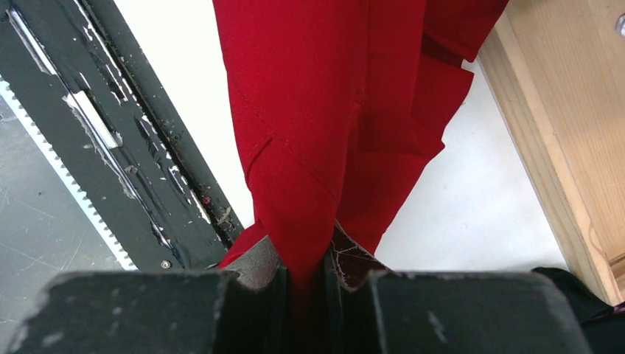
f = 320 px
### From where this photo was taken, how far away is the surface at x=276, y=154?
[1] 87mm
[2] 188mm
[1]

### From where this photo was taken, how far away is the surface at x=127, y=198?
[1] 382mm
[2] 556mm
[1]

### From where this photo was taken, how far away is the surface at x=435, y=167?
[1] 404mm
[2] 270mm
[1]

